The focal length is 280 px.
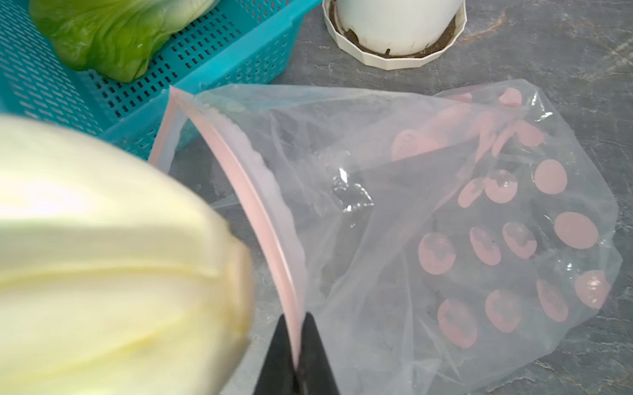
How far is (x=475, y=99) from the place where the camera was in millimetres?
311

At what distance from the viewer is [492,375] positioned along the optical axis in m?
0.240

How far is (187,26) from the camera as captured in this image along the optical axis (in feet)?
1.035

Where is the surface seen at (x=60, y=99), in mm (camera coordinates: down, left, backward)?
(-83, 233, -229)

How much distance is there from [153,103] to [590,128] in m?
0.419

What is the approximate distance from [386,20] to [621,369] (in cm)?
33.8

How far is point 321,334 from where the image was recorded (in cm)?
22.5

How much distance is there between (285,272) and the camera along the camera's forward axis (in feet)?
0.278

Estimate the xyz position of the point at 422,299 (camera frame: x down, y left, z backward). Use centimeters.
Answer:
(7.6, -8.5, -24.5)

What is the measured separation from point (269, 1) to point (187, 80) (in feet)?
0.522

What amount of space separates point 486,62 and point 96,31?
41.0 centimetres

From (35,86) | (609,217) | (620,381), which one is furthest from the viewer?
(609,217)

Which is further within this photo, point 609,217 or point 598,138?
point 598,138

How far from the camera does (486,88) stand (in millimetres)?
318

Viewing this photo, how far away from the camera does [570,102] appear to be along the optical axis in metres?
0.323

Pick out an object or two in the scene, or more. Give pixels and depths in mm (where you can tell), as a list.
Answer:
- teal basket (272, 29): 199 mm
- grey table (605, 36): 352 mm
- zipper bag (431, 206)

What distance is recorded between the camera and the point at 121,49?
0.827ft

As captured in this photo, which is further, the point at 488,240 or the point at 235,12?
the point at 235,12
